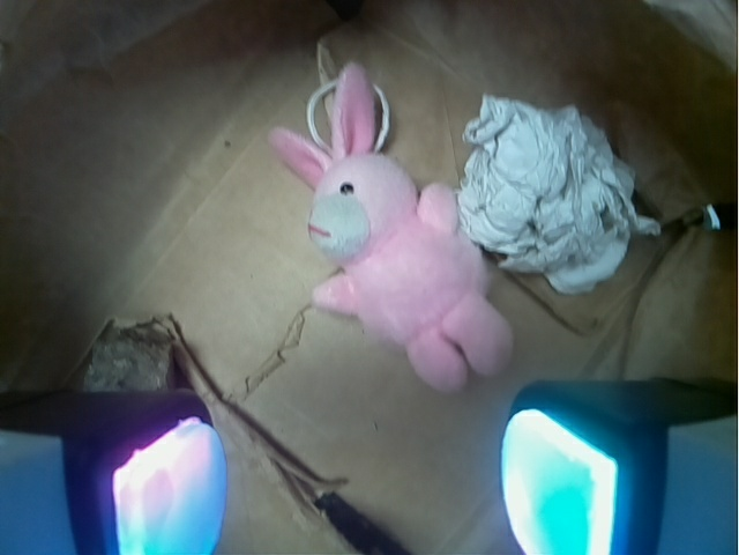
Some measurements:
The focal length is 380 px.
camera-to-white paper at [550, 202] distance: 4.2 inches.
the point at [373, 38] camera depth: 6.0 inches.
viewer distance to the point at [331, 150]: 5.2 inches.
the point at [286, 399] depth value: 5.5 inches.
camera depth of the point at [89, 161]: 5.2 inches.
